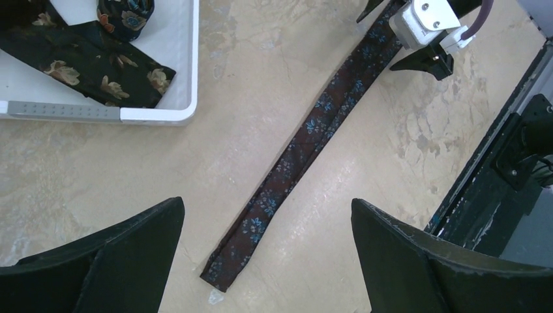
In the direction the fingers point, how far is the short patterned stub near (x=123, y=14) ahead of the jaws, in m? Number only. 0.225
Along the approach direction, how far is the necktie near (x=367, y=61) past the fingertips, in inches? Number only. 12.2
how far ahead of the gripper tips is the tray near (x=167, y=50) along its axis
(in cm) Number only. 24.7
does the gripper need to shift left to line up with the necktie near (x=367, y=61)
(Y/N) N.
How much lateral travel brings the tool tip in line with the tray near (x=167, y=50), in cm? 13.1 left
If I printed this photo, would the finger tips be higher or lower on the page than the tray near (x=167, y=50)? Lower.
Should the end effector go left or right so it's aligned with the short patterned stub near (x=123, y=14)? left
